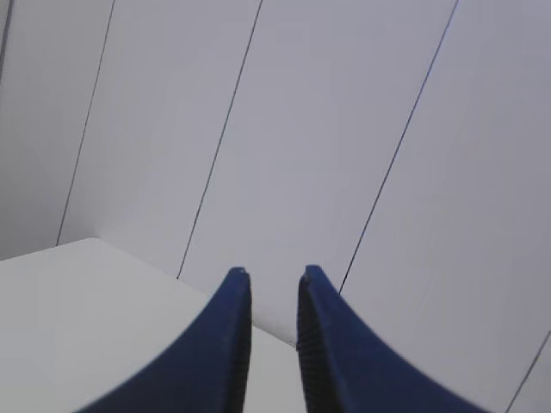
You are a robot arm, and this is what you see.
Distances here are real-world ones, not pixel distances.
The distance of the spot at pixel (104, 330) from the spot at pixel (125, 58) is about sixty-five centimetres.
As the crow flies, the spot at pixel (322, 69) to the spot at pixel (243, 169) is twenty-nine centimetres.
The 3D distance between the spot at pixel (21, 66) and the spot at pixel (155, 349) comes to ninety-four centimetres.
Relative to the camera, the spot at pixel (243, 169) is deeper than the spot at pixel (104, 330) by fourteen centimetres.
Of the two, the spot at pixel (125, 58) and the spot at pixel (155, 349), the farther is the spot at pixel (125, 58).
